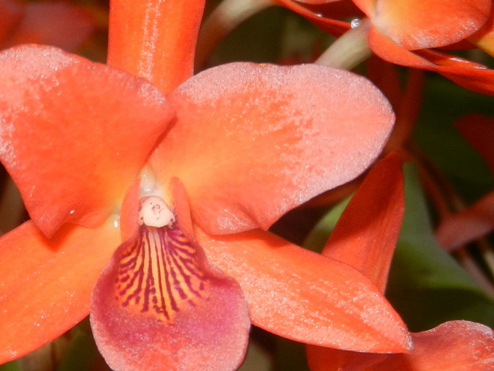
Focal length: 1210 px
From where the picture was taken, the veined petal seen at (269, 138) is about 17.4 centimeters away.
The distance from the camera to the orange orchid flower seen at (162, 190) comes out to 18.8 centimeters.
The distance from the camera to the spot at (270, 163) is 17.6 centimeters.
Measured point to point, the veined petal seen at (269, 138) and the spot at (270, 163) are 0.4 centimeters apart.
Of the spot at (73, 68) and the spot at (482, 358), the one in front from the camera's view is the spot at (73, 68).
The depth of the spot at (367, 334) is 17.5 centimeters.
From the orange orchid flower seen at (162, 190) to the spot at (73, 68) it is 3.2 centimeters.
